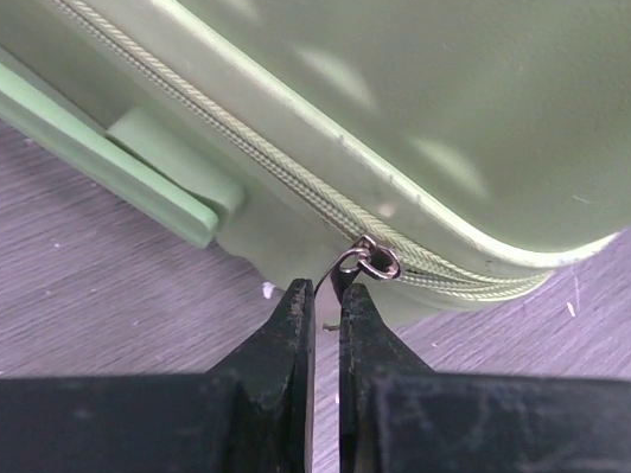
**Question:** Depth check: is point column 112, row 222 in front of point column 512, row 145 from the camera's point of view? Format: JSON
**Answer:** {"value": false}

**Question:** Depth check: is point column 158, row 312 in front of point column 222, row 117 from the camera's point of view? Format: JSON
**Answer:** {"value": false}

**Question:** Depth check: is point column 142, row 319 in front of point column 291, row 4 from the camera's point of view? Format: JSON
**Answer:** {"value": false}

